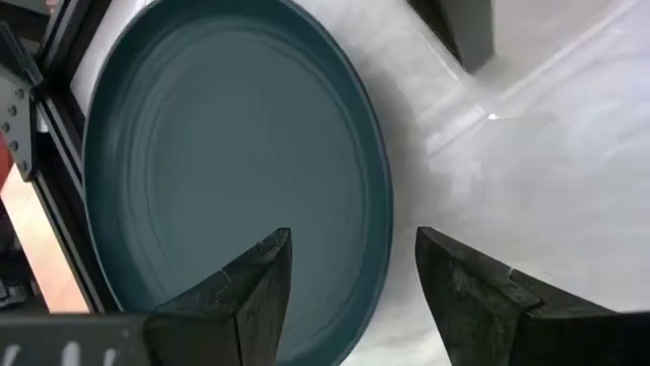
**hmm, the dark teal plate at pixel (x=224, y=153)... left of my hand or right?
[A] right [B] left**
[B]

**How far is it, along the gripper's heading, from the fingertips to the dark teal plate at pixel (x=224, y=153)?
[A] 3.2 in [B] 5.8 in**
[A]

